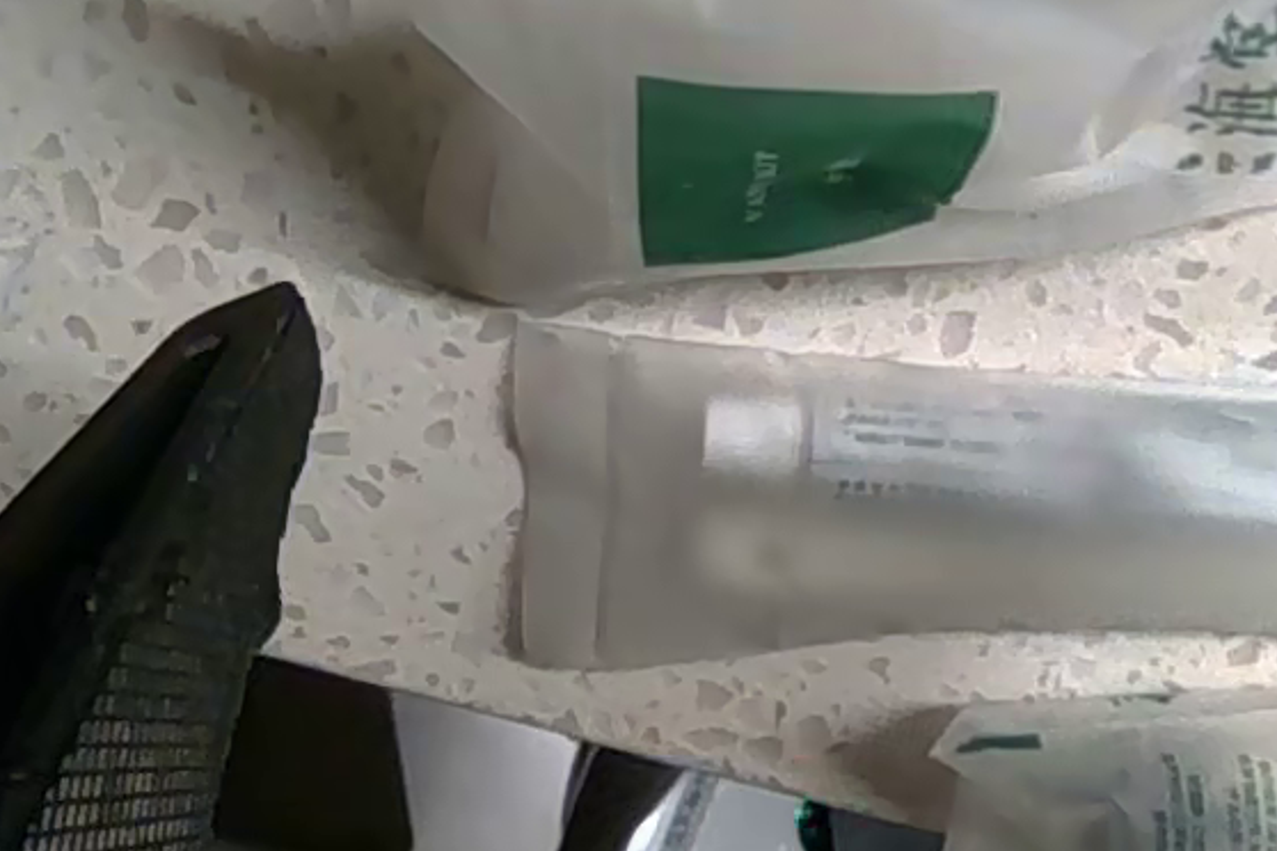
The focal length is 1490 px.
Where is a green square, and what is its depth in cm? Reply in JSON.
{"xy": [786, 170], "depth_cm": 12.5}
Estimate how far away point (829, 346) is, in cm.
16.5
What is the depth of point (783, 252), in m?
0.140
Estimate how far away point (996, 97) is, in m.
0.118
